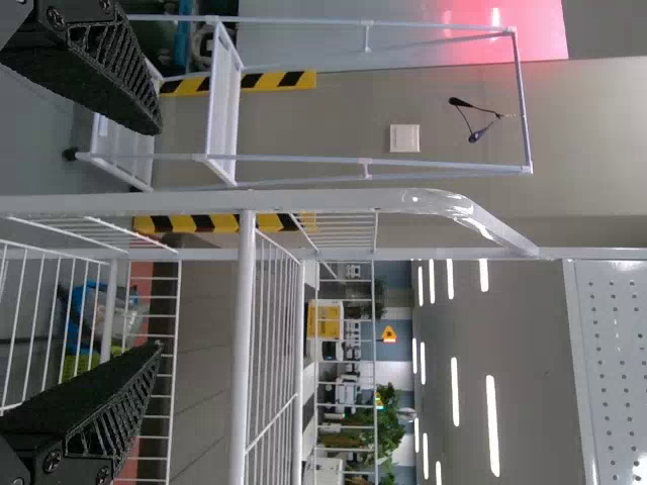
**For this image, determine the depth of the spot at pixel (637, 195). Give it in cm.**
roughly 146.7 cm

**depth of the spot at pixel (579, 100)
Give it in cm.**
roughly 158.3 cm

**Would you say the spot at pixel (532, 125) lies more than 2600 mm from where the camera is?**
no

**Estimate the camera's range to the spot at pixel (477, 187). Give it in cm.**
roughly 155.4 cm

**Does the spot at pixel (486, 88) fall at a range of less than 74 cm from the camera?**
no

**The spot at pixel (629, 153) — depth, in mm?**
roughly 1508 mm

